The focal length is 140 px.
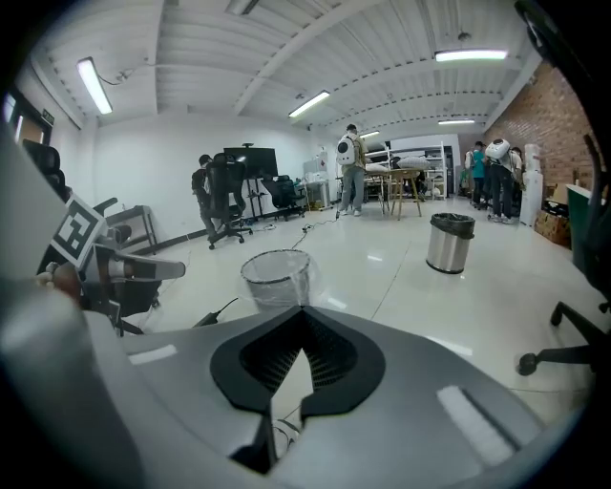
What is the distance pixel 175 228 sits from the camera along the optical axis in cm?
239.7

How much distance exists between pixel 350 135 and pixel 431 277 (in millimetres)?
2475

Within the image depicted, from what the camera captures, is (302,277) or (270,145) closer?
(302,277)

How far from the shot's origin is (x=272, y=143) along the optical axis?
368.1 centimetres

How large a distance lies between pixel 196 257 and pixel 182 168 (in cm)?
232.7

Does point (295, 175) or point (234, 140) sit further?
point (295, 175)

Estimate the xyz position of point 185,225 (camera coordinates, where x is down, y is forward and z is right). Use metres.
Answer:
(-0.308, 2.548, -2.537)

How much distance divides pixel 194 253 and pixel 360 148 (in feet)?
9.607

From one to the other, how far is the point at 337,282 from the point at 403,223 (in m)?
1.537

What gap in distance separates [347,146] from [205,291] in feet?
8.151

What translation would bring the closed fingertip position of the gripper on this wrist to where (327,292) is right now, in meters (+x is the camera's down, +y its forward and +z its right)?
(0.207, 0.579, 0.121)

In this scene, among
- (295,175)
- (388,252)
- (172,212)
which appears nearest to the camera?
(388,252)

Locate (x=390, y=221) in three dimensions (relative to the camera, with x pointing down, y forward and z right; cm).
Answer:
(-27.1, 184.4, 121.2)

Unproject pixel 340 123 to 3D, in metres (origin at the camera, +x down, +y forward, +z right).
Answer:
(-4.247, 4.319, 1.291)

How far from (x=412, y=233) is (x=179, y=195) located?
3981 mm

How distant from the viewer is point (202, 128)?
2.411 metres

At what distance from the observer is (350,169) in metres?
2.195

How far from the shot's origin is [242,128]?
9.976ft

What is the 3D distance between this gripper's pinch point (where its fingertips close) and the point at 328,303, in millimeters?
571

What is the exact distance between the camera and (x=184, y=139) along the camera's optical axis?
2.214 meters

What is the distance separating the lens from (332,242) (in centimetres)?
137.5

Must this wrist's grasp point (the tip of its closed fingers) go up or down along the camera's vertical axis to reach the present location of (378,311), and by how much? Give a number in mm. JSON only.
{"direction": "down", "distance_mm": 238}

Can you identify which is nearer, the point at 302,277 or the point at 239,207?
the point at 302,277

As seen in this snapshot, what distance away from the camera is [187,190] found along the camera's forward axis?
2481 mm

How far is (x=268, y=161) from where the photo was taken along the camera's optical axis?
3.216m

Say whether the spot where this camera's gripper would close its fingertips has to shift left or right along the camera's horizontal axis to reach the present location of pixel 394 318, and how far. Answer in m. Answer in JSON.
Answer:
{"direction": "right", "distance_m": 0.354}

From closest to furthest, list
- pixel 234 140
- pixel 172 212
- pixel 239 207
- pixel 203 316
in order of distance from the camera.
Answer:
pixel 203 316
pixel 239 207
pixel 172 212
pixel 234 140
